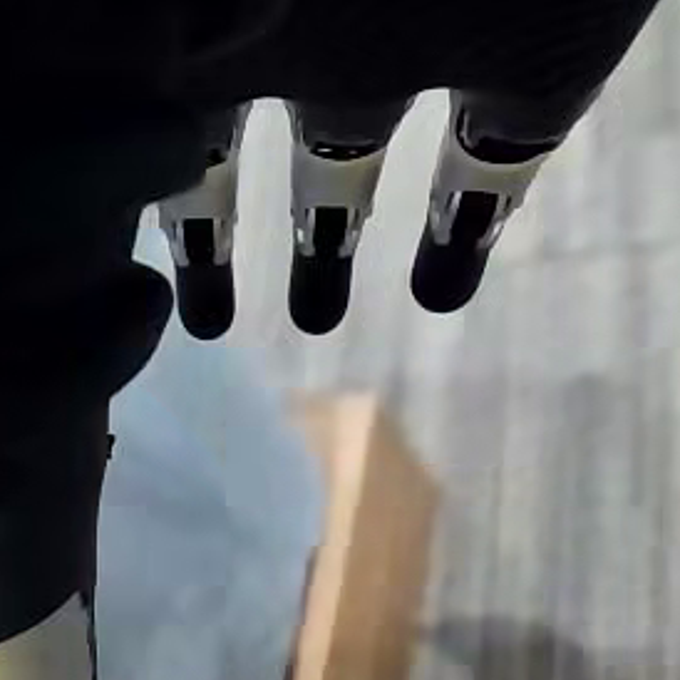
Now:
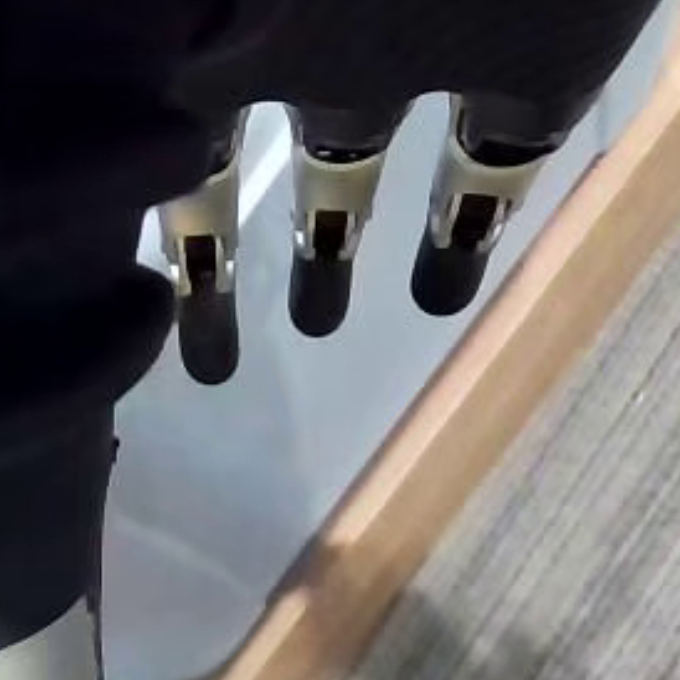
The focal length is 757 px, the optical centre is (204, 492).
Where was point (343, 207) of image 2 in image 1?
on the gripper
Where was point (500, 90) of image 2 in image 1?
on the gripper
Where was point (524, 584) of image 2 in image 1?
out of view
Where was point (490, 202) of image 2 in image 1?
on the gripper
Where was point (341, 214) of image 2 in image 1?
on the gripper
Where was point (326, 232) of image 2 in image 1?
on the gripper
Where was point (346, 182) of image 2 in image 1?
on the gripper
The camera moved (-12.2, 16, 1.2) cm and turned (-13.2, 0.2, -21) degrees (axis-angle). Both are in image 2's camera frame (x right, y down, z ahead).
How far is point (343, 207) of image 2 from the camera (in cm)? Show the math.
Same point in image 1: it moves with the camera, so can't triangulate
Estimated depth ≈ 13.2 cm
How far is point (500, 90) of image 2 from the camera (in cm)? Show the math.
Same point in image 1: it moves with the camera, so can't triangulate
Estimated depth ≈ 7.1 cm
